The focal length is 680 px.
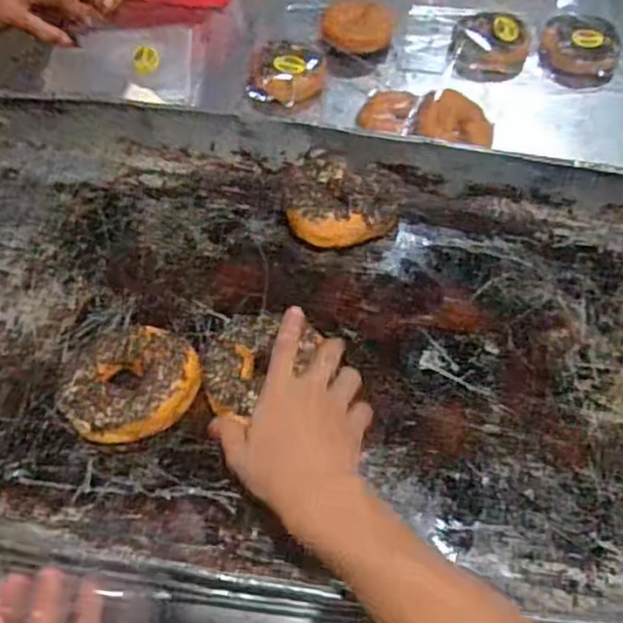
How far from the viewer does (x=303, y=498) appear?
1.323 feet

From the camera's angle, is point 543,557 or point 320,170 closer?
point 543,557

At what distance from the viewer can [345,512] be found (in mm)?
386

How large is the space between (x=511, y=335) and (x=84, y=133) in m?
0.429

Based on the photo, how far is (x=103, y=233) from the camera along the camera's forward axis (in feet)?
2.013

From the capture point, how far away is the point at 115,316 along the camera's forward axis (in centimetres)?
57.3

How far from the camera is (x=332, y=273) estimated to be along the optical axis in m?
0.587

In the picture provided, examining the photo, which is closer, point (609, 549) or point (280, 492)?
point (280, 492)

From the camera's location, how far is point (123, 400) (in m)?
0.494

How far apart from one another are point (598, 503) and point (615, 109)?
61.4 cm

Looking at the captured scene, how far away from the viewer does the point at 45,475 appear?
49.6 cm

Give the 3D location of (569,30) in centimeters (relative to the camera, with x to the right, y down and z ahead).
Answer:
(34.7, -37.7, 93.3)

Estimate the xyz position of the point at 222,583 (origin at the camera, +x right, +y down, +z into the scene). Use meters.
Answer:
(-0.054, 0.167, 0.409)

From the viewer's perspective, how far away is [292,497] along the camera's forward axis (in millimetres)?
407

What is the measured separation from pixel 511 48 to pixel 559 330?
0.495m

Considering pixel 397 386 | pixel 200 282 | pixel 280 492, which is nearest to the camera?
pixel 280 492

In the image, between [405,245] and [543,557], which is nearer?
[543,557]

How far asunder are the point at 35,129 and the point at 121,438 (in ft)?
1.057

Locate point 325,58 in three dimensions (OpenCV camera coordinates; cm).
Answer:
(2.0, -33.8, 93.8)

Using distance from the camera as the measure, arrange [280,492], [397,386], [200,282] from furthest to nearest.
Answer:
1. [200,282]
2. [397,386]
3. [280,492]

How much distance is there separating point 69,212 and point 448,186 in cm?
34.8

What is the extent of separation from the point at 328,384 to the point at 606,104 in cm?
67.7

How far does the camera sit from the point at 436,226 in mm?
624
